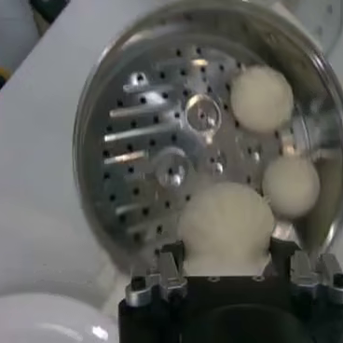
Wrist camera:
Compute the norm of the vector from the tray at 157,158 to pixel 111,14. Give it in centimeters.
Estimated: 27.7 cm.
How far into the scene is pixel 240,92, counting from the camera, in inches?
Approximately 13.5 in.
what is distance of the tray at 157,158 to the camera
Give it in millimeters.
The tray at 157,158 sits about 341 mm away.
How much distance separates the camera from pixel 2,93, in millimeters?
The depth is 448 mm.
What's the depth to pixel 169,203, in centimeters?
34.3 cm from the camera.
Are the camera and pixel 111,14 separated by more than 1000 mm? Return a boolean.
False
